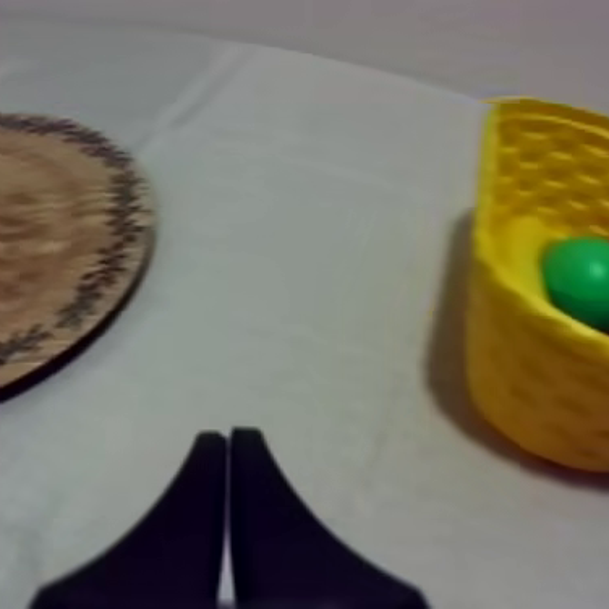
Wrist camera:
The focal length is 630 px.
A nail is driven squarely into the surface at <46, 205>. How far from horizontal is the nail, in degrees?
90 deg
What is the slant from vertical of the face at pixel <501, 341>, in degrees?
12 deg
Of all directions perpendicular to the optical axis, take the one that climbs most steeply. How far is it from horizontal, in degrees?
44 deg
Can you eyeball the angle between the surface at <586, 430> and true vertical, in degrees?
7 deg
